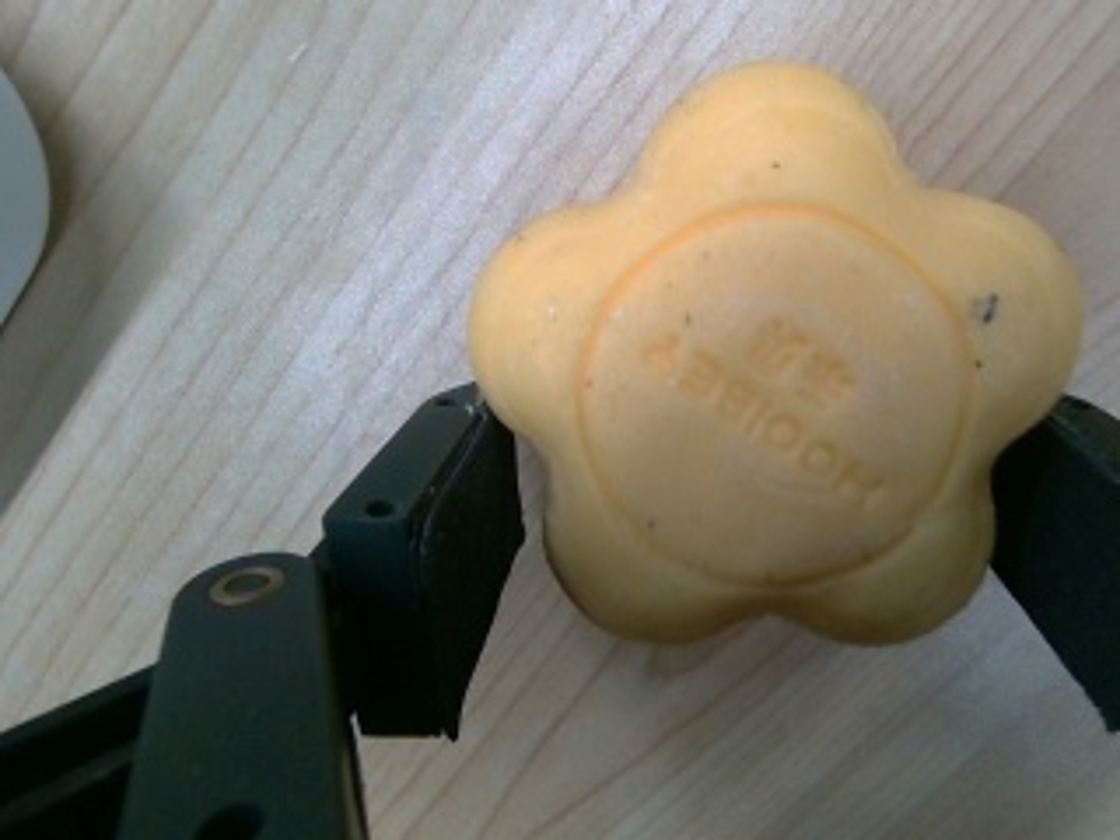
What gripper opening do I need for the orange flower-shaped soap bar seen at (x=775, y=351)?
Just about 5.3 centimetres.
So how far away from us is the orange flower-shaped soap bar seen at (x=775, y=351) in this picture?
It's about 6.4 centimetres away.
